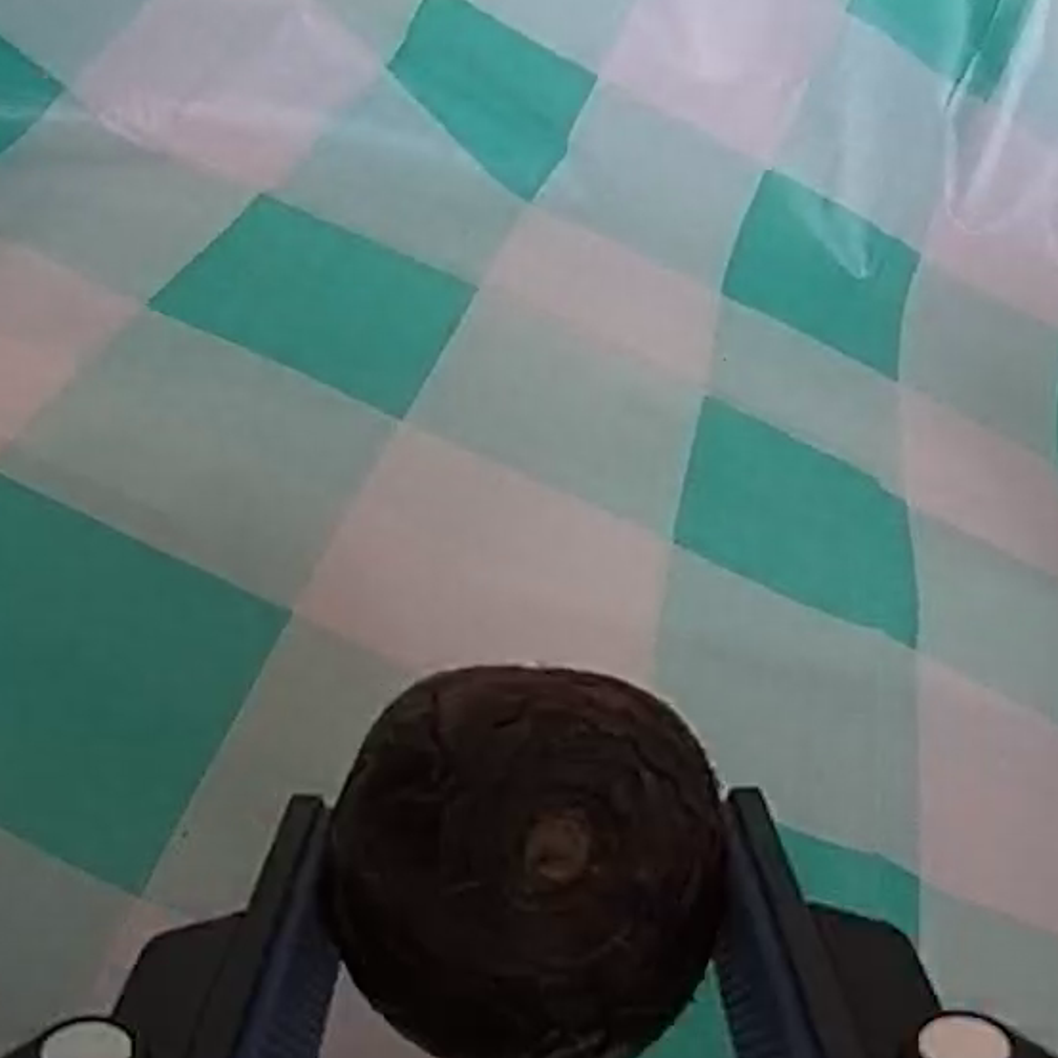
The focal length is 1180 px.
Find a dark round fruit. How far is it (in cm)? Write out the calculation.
Location: (531, 831)
Opposite edges: (329, 876), (724, 876)
Apparent size = 724 - 329 = 395 px
Actual size ≈ 3.8 cm
Distance from the camera = focal length * actual size / apparent size = 1180 * 3.8 / 395 = 11.4 cm
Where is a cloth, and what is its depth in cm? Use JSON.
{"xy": [371, 115], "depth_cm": 28.8}
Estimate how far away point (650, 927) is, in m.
0.106
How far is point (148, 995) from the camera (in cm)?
8.7
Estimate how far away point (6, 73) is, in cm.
23.8
